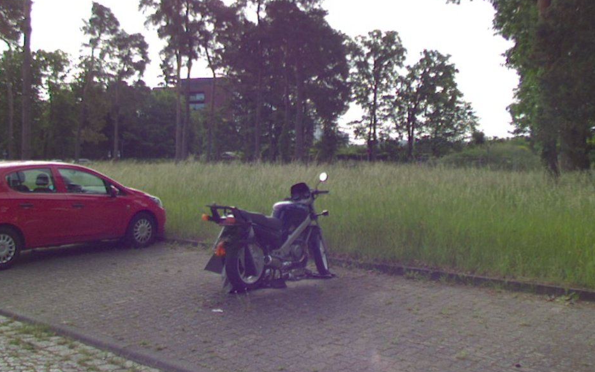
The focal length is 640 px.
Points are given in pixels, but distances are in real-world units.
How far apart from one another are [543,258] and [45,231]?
22.3ft

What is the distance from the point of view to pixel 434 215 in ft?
30.9

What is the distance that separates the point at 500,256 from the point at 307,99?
49.9 meters

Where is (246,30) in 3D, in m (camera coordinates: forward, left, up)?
(62.01, 5.10, 14.91)

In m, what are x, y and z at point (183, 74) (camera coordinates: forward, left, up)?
(62.26, 11.36, 10.80)

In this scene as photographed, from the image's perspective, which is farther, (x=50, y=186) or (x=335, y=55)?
(x=335, y=55)

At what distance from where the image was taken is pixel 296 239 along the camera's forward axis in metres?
7.64

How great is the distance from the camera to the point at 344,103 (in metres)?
57.3

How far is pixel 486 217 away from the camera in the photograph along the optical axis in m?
9.20

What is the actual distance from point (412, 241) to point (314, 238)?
1.75 meters

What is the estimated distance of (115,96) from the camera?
76.9m

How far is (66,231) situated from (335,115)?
4894 cm

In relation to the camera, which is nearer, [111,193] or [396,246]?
[396,246]

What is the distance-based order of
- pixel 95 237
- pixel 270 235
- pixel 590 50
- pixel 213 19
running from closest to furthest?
pixel 270 235, pixel 95 237, pixel 590 50, pixel 213 19

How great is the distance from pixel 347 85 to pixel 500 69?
28.6 meters

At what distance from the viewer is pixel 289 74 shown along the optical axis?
64.3 m

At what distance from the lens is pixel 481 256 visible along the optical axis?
8303 mm

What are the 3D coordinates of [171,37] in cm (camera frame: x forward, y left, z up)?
(5195, 1061, 1200)

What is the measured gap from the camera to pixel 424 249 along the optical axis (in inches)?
347

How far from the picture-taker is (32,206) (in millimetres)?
8919

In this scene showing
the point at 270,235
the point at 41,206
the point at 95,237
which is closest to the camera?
the point at 270,235

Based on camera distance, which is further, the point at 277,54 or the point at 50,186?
the point at 277,54

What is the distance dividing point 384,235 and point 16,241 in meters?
5.25
